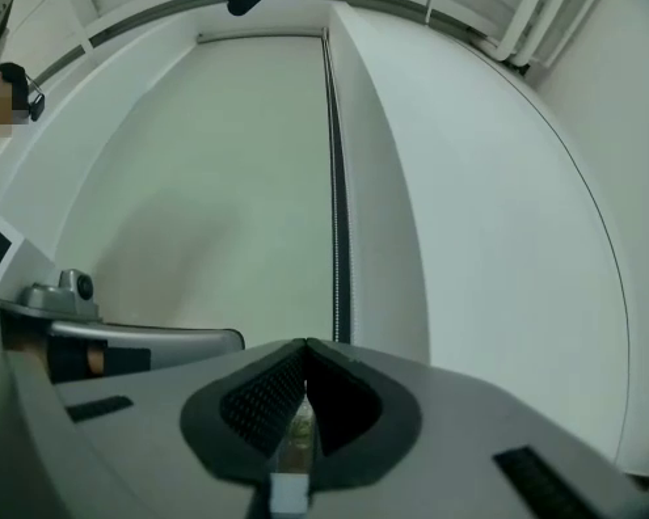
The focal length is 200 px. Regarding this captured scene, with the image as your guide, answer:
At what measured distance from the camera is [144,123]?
0.391 meters

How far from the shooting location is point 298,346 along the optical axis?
104 millimetres

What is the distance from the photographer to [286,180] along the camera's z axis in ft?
1.290

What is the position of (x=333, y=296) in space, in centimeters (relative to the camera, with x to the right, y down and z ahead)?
(1.6, 6.5, 34.3)

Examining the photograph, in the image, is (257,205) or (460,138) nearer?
(460,138)

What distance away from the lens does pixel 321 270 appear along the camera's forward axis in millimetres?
351

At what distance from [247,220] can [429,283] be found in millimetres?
321

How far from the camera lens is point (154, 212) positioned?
0.325m

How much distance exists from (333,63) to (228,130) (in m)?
0.568

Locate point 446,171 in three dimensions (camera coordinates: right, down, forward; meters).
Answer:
(0.140, -0.098, 0.195)

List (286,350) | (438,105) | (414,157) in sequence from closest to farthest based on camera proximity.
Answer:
(286,350) < (414,157) < (438,105)

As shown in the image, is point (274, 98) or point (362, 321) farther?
point (274, 98)

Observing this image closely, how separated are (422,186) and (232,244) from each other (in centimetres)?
31.0

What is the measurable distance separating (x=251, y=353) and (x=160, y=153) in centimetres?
56.2

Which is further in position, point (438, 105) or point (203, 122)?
point (203, 122)

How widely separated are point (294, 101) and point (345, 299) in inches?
22.34

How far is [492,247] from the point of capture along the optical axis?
0.174 m

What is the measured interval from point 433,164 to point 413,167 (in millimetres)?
31

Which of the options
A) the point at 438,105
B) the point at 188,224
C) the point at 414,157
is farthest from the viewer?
the point at 188,224

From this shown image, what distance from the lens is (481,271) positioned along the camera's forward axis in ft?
0.532

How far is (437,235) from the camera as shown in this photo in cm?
16.5

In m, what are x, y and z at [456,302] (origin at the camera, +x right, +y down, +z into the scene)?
(0.110, 0.036, 0.149)

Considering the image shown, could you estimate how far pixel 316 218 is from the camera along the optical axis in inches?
14.88
